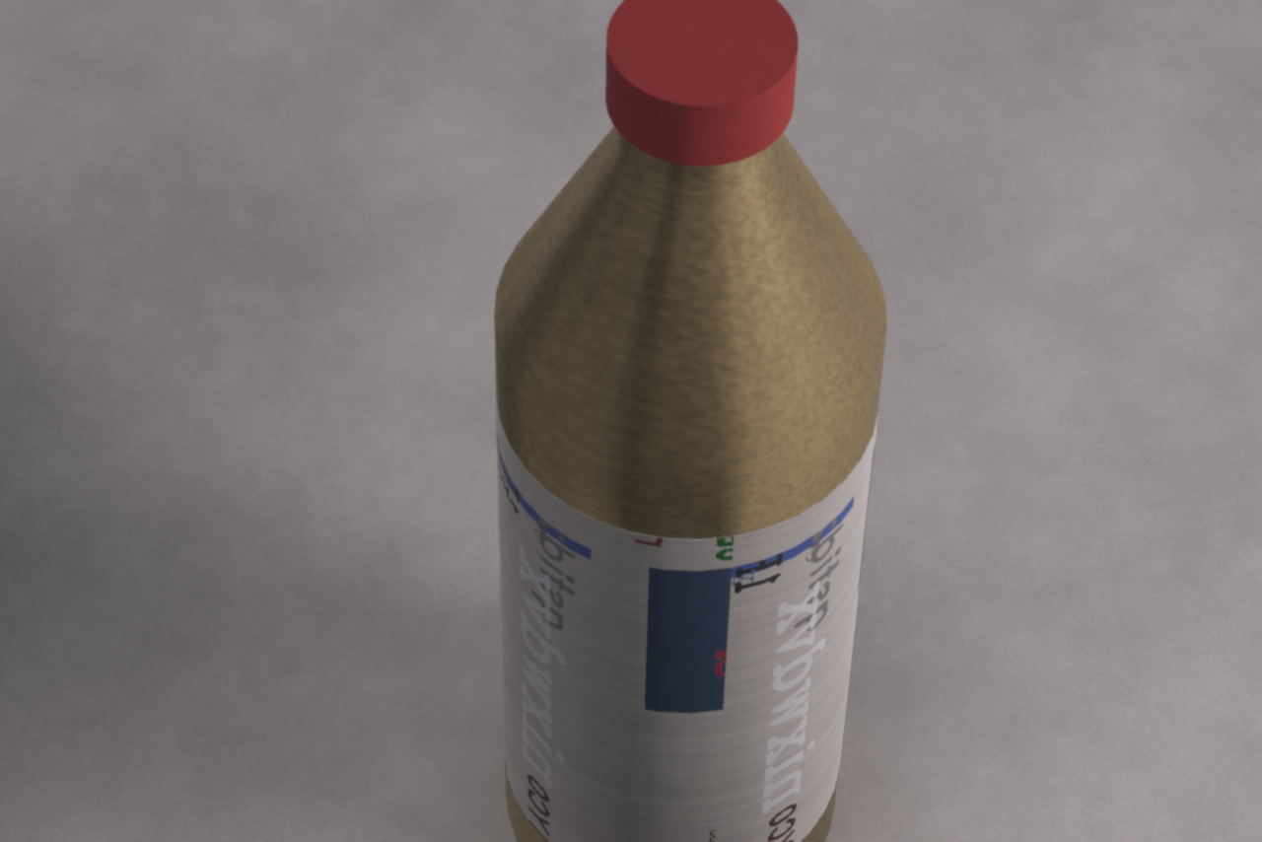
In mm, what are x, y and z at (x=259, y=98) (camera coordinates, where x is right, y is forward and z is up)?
(-89, 810, 78)

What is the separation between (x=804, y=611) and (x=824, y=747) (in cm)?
5.5

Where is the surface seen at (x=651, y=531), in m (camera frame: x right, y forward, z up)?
(0.003, 0.566, -0.019)

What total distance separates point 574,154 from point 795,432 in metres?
0.26

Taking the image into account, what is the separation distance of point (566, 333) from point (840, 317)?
0.04 meters

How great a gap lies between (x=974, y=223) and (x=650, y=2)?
26.9 cm

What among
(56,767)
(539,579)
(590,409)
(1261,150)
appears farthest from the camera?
(1261,150)

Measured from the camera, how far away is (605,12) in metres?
0.83

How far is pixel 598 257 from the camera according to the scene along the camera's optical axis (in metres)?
0.54

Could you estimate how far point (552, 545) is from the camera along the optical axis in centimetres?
58.3

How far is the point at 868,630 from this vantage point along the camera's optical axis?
70.9cm

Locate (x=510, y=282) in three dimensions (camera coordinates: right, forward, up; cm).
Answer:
(-2.0, 56.9, 2.3)

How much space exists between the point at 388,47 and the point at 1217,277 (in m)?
0.21

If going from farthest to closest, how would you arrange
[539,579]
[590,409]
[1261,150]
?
1. [1261,150]
2. [539,579]
3. [590,409]

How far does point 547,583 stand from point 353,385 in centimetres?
17.0

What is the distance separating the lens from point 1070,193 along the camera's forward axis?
79.3 cm

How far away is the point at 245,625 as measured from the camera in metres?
0.71

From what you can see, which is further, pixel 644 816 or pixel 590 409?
pixel 644 816

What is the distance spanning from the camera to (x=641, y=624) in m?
0.59

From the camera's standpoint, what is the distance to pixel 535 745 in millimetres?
636

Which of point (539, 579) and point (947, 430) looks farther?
point (947, 430)

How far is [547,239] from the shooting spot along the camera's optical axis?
21.94 inches

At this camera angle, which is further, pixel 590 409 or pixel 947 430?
pixel 947 430
